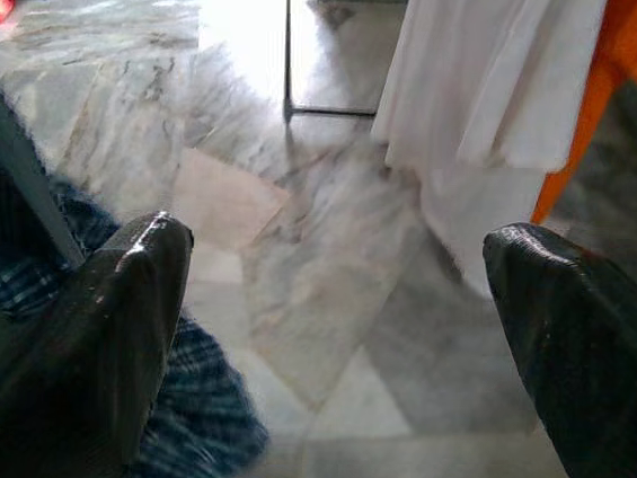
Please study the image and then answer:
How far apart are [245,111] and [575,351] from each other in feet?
4.049

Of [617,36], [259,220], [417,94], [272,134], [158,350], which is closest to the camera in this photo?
[158,350]

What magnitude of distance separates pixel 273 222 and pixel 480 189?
1.457 feet

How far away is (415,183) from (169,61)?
34.17 inches

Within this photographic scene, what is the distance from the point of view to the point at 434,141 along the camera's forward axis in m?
0.756

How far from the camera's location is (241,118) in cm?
120.6

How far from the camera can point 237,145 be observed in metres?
1.139

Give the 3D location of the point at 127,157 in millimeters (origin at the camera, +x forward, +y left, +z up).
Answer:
(1116, 474, 203)

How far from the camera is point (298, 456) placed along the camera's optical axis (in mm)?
725

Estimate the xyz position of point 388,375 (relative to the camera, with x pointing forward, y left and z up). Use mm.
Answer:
(800, -119, -235)

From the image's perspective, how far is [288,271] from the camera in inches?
35.93

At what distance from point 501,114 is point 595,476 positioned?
560 millimetres

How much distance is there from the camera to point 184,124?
3.917ft

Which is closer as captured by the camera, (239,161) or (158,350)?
(158,350)

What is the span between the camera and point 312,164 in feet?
3.595

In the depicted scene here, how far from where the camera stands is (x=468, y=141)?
611 millimetres

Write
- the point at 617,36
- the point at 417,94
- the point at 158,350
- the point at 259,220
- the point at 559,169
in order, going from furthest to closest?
the point at 259,220 → the point at 417,94 → the point at 559,169 → the point at 617,36 → the point at 158,350

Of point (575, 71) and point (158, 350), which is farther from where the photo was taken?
point (575, 71)

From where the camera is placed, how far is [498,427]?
76.7 cm

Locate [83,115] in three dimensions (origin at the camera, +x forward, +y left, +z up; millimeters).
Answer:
(1221, 642, 338)

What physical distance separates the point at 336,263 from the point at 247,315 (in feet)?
0.668

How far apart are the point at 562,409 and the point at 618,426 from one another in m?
0.011

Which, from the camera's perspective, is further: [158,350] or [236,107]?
[236,107]
